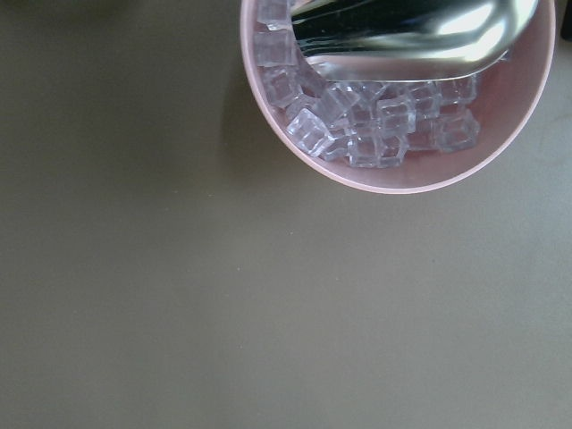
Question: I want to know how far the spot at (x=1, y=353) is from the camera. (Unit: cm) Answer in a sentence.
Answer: From the lens, the spot at (x=1, y=353) is about 33.9 cm away.

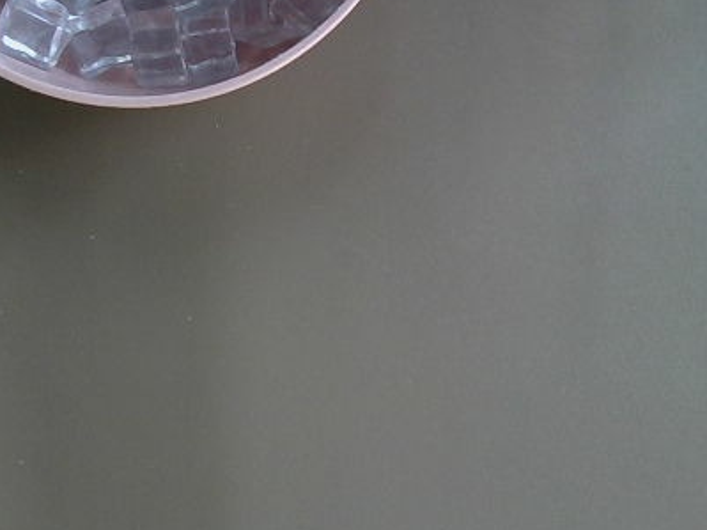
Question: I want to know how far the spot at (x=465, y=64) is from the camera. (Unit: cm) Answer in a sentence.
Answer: From the lens, the spot at (x=465, y=64) is about 36.7 cm away.

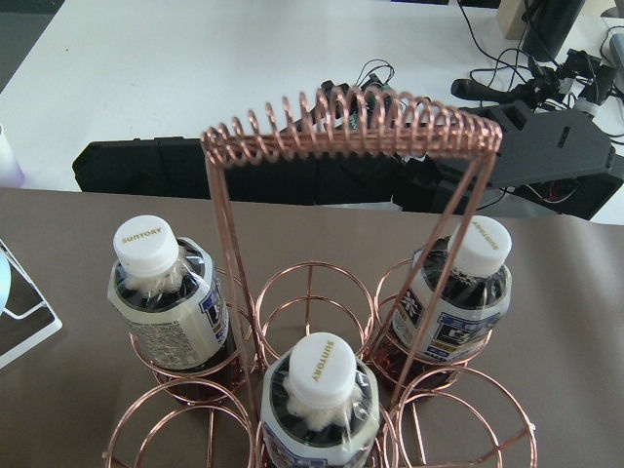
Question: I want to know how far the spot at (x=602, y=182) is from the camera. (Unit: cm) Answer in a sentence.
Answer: From the lens, the spot at (x=602, y=182) is about 58.6 cm away.

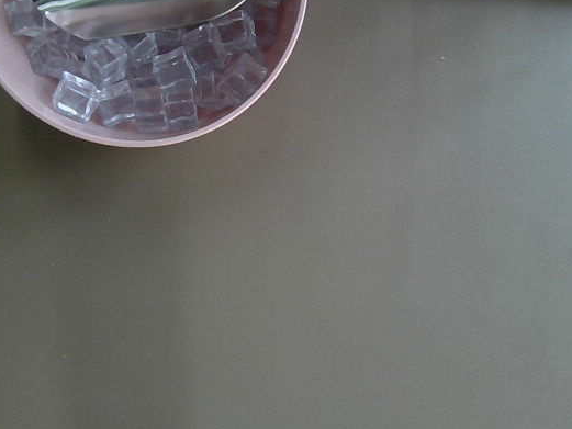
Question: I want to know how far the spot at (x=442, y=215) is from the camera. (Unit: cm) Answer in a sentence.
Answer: From the lens, the spot at (x=442, y=215) is about 39.8 cm away.

